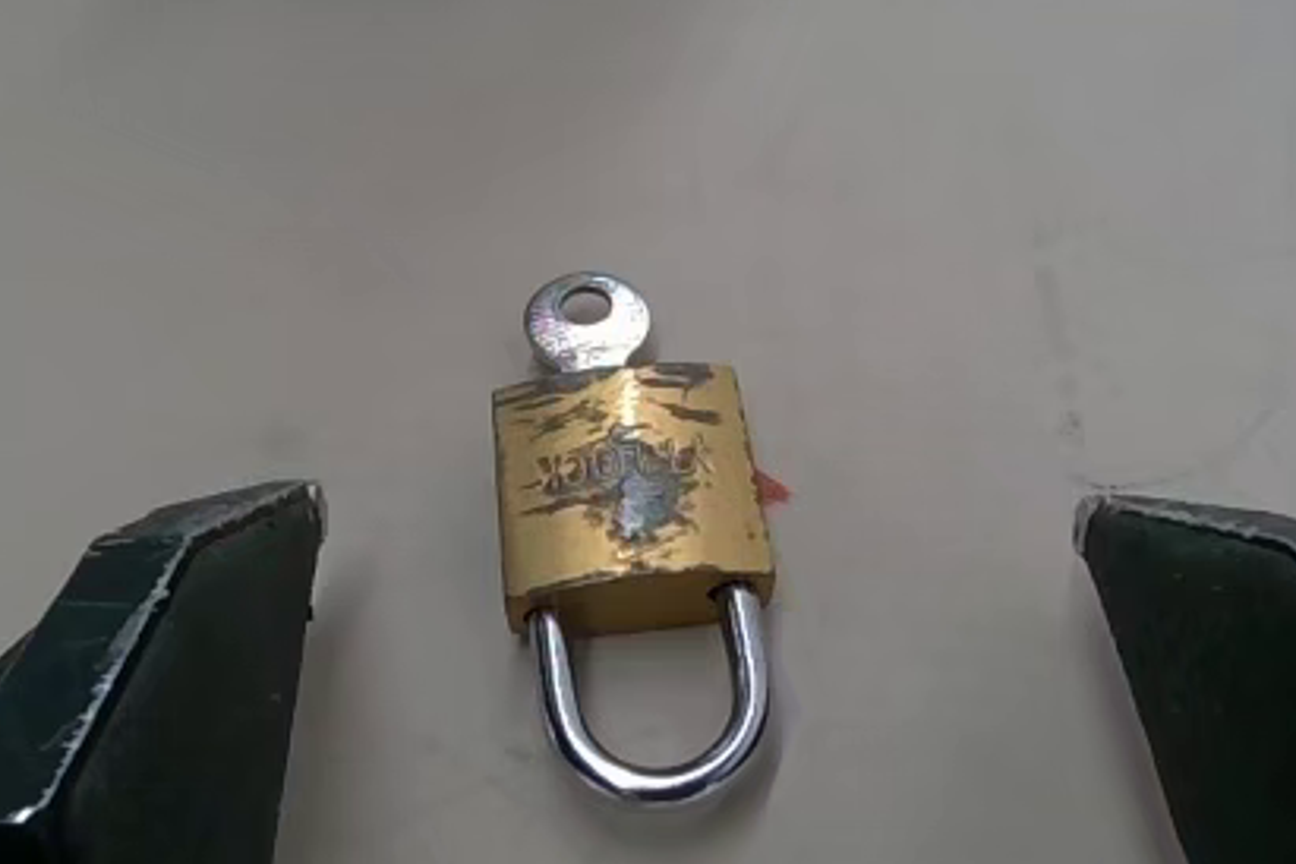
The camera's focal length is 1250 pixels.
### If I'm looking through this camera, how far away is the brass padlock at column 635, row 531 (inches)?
Its depth is about 4.2 in.

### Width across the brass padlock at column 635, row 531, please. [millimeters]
23 mm

